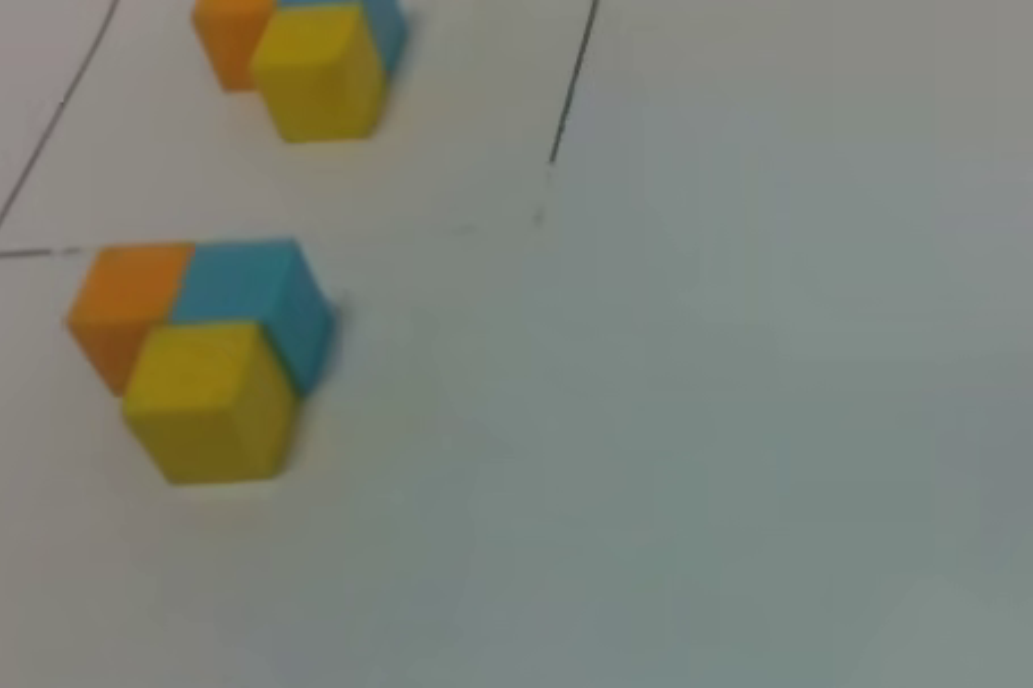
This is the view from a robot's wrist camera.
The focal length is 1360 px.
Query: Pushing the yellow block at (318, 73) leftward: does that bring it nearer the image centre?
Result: No
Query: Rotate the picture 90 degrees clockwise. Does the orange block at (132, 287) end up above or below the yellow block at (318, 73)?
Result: Above
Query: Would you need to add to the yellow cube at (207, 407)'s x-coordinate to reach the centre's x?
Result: Yes
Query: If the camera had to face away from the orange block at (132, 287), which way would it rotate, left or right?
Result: Right
